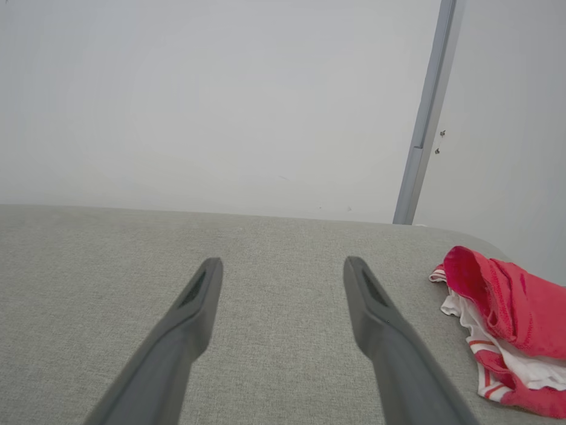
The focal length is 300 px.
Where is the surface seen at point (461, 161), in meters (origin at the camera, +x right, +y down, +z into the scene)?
(0.403, -0.115, 0.681)

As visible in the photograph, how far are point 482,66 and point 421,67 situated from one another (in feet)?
0.452

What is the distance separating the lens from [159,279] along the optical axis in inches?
12.53

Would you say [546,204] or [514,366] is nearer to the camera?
[514,366]

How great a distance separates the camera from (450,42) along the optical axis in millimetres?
553

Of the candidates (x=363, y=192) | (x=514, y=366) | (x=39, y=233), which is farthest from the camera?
(x=363, y=192)

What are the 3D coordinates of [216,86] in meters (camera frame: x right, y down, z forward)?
(-0.130, -0.246, 0.581)

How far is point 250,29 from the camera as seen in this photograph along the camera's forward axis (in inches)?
21.21

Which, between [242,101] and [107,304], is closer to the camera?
[107,304]

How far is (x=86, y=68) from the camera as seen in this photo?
564 mm

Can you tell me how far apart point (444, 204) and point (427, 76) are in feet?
1.003

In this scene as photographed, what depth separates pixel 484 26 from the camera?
1.830 ft

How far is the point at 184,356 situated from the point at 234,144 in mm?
589

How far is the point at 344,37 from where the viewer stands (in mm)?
544

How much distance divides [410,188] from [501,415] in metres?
0.520

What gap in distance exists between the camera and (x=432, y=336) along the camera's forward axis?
0.904 feet

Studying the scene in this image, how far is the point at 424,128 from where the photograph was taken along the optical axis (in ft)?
2.037

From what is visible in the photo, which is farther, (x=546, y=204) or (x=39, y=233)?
(x=546, y=204)

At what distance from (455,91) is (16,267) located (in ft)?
2.554

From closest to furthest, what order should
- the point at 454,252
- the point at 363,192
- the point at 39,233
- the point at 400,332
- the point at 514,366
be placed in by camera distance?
the point at 400,332, the point at 514,366, the point at 454,252, the point at 39,233, the point at 363,192

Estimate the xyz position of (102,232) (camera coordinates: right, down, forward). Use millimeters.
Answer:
(-251, 29, 407)

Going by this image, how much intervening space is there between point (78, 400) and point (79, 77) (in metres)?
0.599

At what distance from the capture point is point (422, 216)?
74.0 centimetres
